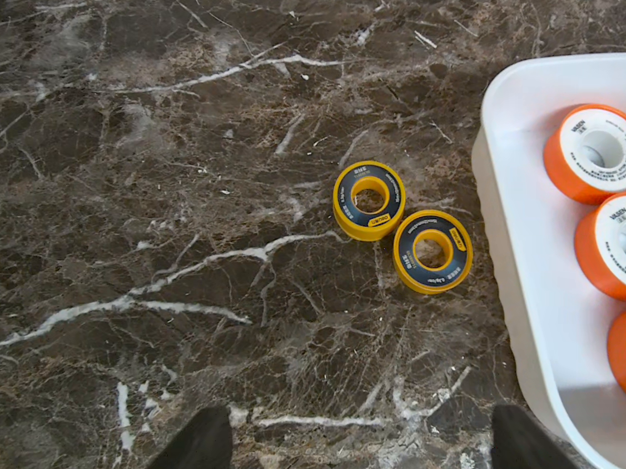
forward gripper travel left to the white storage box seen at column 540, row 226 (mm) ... 190
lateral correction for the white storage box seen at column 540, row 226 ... right
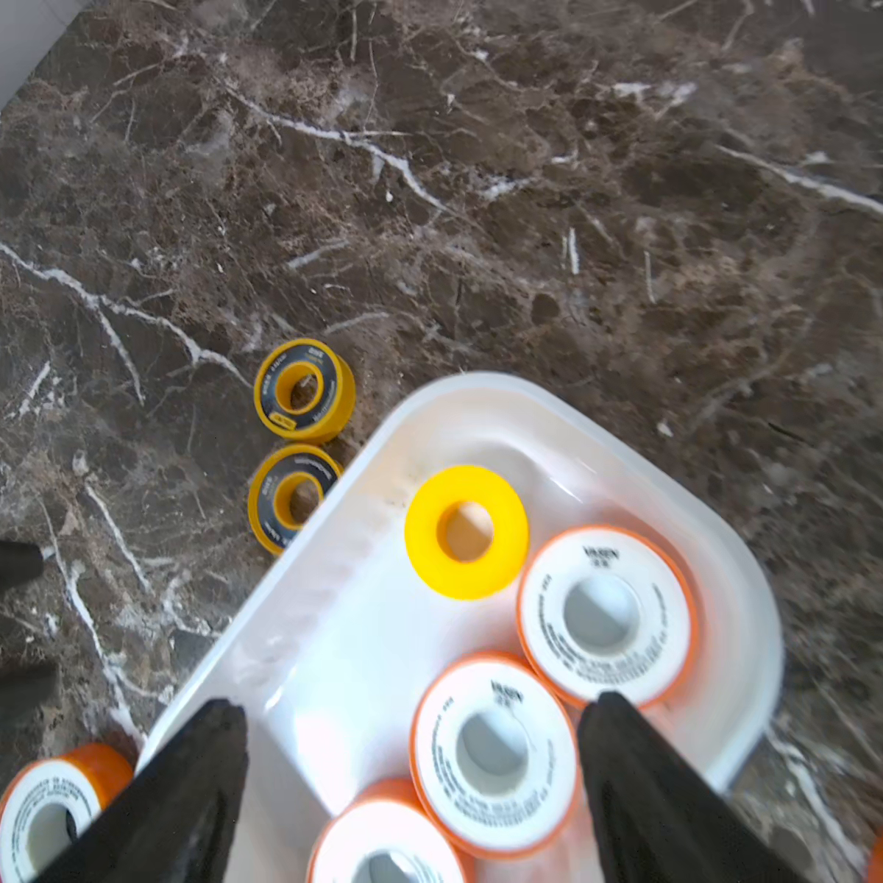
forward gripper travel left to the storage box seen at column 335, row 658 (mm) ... 119
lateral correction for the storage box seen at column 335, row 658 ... left
